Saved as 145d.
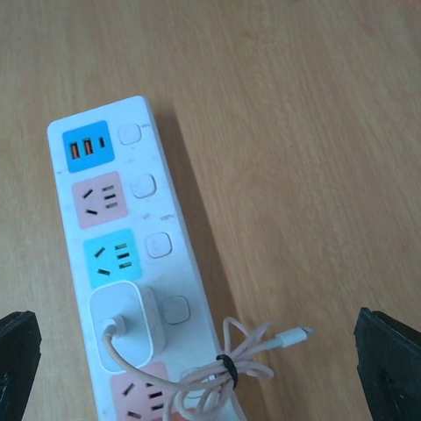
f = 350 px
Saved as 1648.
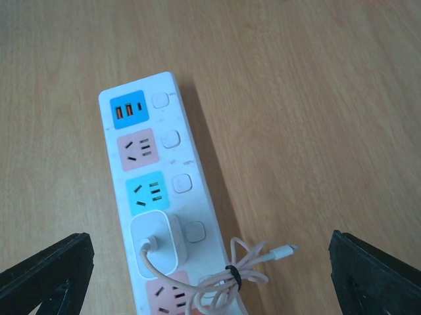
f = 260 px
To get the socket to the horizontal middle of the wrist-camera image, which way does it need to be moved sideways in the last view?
right
